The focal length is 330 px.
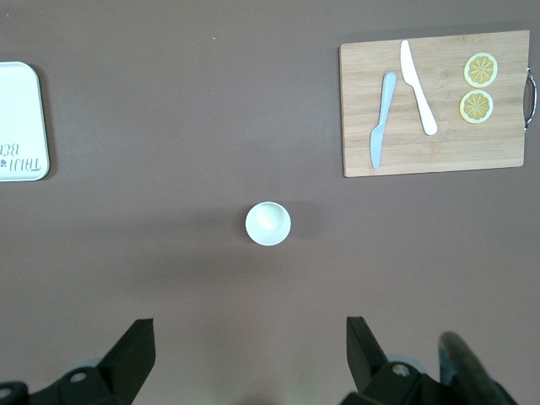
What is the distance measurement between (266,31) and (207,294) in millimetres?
516

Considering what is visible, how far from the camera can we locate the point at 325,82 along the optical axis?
0.599 metres

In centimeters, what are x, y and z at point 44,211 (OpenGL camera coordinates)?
(-45.5, -1.5, -64.6)

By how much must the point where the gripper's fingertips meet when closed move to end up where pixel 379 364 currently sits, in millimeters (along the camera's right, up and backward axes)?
(48, 3, 50)

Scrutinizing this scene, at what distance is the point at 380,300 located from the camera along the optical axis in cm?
65.1

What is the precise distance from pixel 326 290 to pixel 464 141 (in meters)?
0.382

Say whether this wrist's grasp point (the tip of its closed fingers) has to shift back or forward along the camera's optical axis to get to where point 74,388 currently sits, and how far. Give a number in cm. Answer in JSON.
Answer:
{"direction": "back", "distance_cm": 6.6}

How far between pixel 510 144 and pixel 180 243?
0.652 m

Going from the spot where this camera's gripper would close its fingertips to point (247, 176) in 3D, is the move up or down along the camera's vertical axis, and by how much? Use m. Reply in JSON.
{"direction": "up", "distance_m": 0.112}

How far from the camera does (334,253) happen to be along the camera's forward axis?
2.104 feet

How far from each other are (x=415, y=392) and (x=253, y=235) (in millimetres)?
489

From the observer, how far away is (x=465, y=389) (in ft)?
0.304

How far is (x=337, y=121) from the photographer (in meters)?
0.608

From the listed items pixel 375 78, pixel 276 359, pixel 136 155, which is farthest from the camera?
pixel 276 359

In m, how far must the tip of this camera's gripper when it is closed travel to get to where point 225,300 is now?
0.522

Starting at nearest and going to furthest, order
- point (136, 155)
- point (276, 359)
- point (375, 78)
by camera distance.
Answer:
point (375, 78) → point (136, 155) → point (276, 359)

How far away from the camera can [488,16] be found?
0.576m

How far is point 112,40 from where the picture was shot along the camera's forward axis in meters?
0.600

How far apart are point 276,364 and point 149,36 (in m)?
0.689

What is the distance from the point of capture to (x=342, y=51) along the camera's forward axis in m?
0.585

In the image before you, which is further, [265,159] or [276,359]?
[276,359]

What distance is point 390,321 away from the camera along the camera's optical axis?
2.153ft

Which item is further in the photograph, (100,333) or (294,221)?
(100,333)

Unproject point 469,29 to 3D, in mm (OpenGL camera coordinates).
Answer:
(354, 314, -580)

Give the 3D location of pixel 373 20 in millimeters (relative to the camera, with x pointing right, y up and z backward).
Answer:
(182, 330, -583)

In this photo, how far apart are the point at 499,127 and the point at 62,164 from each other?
2.721 feet

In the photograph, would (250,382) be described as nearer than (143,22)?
No
